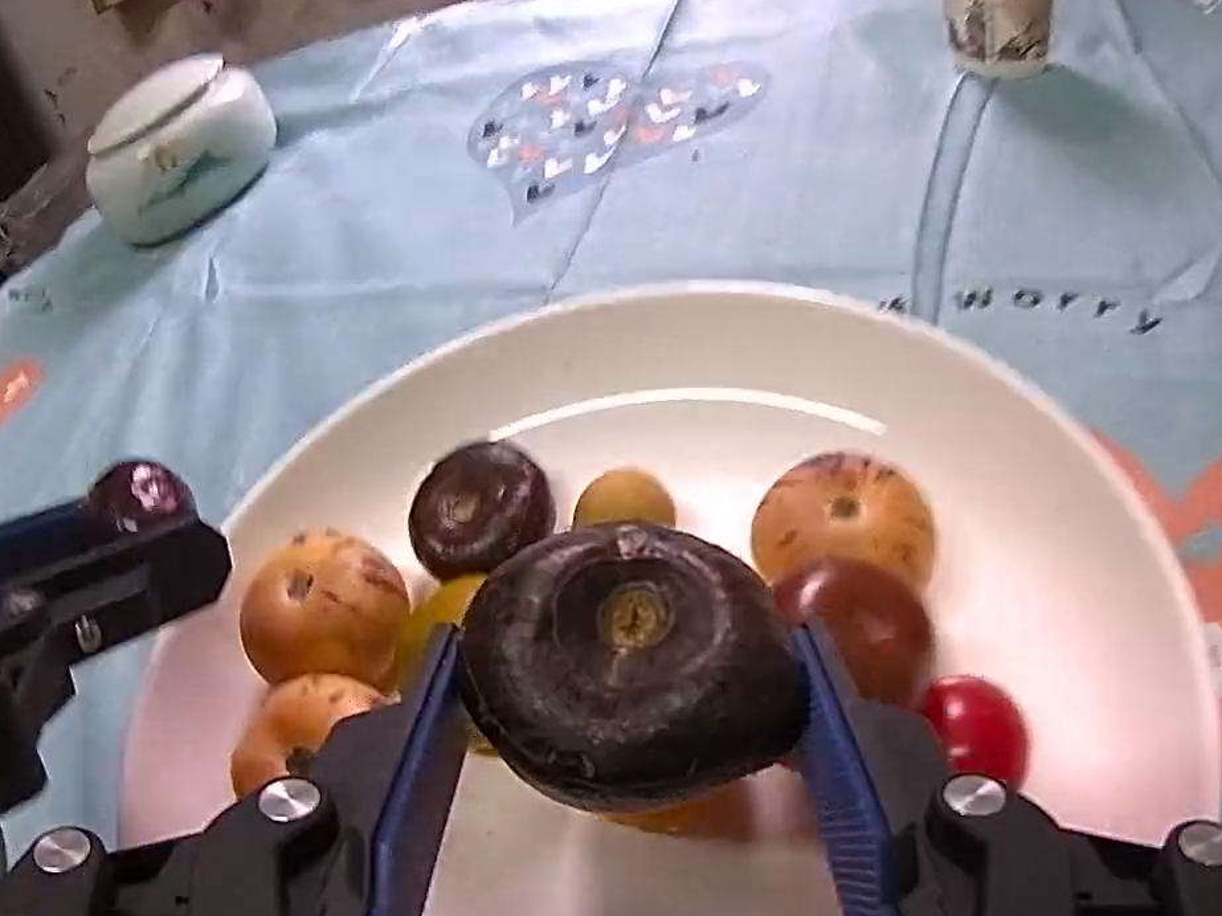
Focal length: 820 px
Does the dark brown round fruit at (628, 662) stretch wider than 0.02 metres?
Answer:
yes
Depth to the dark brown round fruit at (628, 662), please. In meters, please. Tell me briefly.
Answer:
About 0.102 metres from the camera.
